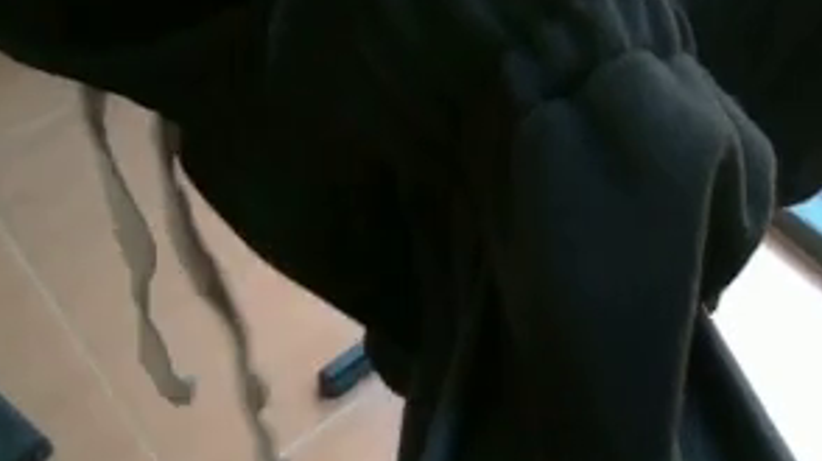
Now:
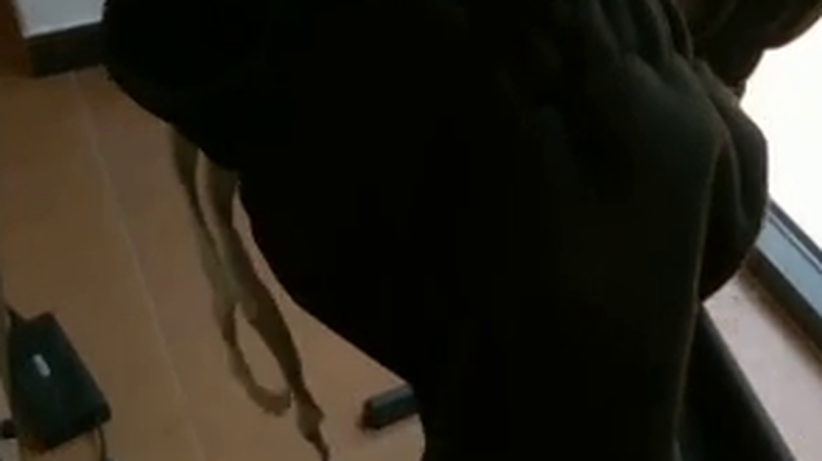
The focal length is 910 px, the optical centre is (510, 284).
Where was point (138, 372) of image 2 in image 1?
[69, 396]
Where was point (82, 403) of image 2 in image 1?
[17, 443]
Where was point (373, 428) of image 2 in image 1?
[330, 398]
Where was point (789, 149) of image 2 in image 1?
hidden
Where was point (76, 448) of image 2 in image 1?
out of view
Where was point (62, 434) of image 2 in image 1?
out of view
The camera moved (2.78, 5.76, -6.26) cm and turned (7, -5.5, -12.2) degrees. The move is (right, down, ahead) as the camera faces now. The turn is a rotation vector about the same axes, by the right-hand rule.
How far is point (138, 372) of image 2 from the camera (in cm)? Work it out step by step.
In image 1: (69, 396)
Lens distortion: small
Without the rotation = (69, 396) rotated by (-7, 5.5, 12.2) degrees = (141, 418)
Shift in y = 418 - 372 = 46 px
Pixels from centre = 418 - 284 = 134 px
Depth = (focal length * move down - pixels from centre * move ahead) / shift = (910 * 5.76 - 134 * (-6.26)) / 46 = (5241.6 - (-838.84)) / 46 = 6080.44 / 46 = 132.2 cm
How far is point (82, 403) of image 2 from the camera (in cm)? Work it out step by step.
In image 1: (17, 443)
Lens distortion: small
Without the rotation = (17, 443) rotated by (-7, 5.5, 12.2) degrees = (82, 452)
Shift in y = 452 - 403 = 49 px
Pixels from centre = 452 - 284 = 168 px
Depth = (focal length * move down - pixels from centre * move ahead) / shift = (910 * 5.76 - 168 * (-6.26)) / 49 = (5241.6 - (-1051.68)) / 49 = 6293.28 / 49 = 128.4 cm
